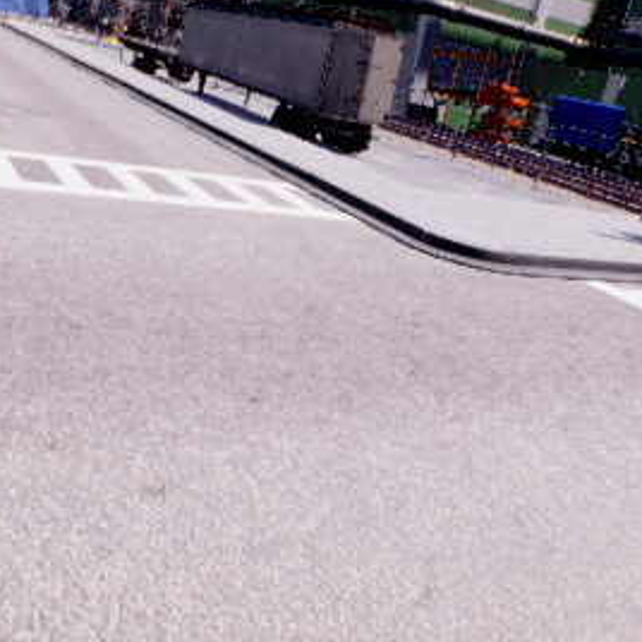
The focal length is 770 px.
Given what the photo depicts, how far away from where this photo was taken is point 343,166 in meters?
18.7

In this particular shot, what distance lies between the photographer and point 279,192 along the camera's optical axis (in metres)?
15.0

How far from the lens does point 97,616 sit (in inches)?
144

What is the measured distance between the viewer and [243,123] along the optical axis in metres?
23.4

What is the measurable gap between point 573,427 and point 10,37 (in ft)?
154

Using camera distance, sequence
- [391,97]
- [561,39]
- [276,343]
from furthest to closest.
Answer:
[561,39] > [391,97] > [276,343]

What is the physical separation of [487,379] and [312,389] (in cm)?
206

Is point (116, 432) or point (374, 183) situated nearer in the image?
point (116, 432)

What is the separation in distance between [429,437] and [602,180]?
27.7 meters

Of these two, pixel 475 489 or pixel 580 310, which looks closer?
pixel 475 489

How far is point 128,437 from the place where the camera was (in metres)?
5.22

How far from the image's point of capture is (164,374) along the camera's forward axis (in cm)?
623

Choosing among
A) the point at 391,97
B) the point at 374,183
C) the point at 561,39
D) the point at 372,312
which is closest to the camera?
the point at 372,312

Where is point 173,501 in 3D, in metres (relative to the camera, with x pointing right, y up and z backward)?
(-0.88, -1.06, -4.64)

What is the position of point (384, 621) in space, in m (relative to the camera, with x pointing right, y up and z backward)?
(0.33, -1.54, -4.06)

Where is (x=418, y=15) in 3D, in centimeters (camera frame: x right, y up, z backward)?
(579, 1834, -4476)

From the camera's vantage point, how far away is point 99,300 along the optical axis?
7470 mm

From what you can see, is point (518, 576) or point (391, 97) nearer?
point (518, 576)

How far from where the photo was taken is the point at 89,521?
431 centimetres

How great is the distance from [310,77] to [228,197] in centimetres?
1191

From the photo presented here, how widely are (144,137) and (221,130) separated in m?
2.92

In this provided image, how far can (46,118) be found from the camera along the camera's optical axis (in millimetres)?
17727

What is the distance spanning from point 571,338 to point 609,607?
549cm
